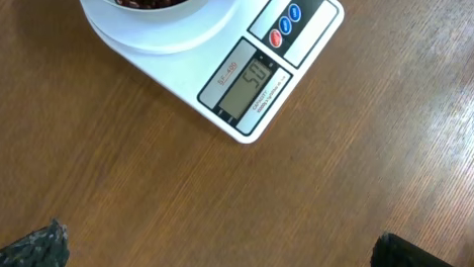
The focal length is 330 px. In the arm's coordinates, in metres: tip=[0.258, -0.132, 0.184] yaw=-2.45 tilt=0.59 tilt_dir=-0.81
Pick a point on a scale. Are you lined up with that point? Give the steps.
Scale: at (229, 49)
Going straight down, the gripper lands at: (233, 199)
Error right in the image ≈ -0.004 m
Error up in the image ≈ 0.129 m
Image right, in the arm's axes = (cos(yaw), sin(yaw)) = (cos(-2.45), sin(-2.45)) = (-0.770, -0.638)
Image up, in the arm's axes = (-sin(yaw), cos(yaw)) = (0.638, -0.770)
Move = error right × image right + error up × image up = -0.004 × (-0.770, -0.638) + 0.129 × (0.638, -0.770) = (0.085, -0.097) m
New position = tip + move = (0.258, -0.132) + (0.085, -0.097) = (0.343, -0.229) m
Length of the move = √(0.085² + (-0.097)²) = 0.129 m
Lined up (within 0.02 m)? 0.129 ≥ 0.02, so no
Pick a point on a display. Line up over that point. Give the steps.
Display: at (255, 77)
Going straight down, the gripper lands at: (233, 199)
Error right in the image ≈ 0.018 m
Error up in the image ≈ 0.105 m
Image right, in the arm's axes = (cos(yaw), sin(yaw)) = (cos(-2.45), sin(-2.45)) = (-0.770, -0.638)
Image up, in the arm's axes = (-sin(yaw), cos(yaw)) = (0.638, -0.770)
Move = error right × image right + error up × image up = 0.018 × (-0.770, -0.638) + 0.105 × (0.638, -0.770) = (0.053, -0.092) m
New position = tip + move = (0.258, -0.132) + (0.053, -0.092) = (0.311, -0.224) m
Length of the move = √(0.053² + (-0.092)²) = 0.106 m
Already lined up (within 0.02 m)? 0.106 ≥ 0.02, so no
